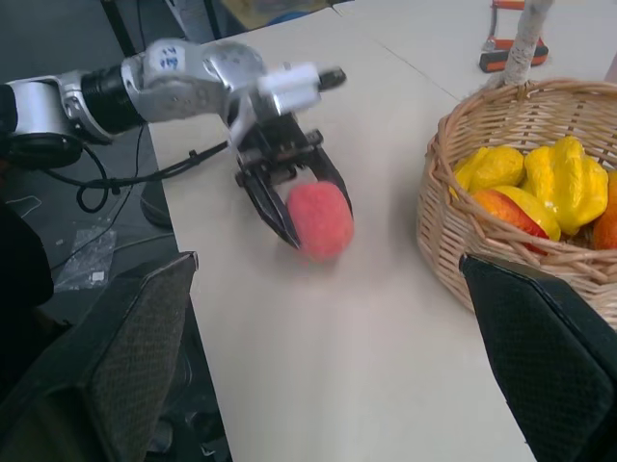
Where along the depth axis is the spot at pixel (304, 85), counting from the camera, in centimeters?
About 27.6 cm.
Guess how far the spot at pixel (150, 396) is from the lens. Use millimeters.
About 71 mm.
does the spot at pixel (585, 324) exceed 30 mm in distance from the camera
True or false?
True.
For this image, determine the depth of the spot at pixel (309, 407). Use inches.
About 10.8 in.
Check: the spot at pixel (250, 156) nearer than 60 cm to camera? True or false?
True.
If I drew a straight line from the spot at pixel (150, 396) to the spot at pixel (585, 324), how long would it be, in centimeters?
About 7.8 cm.
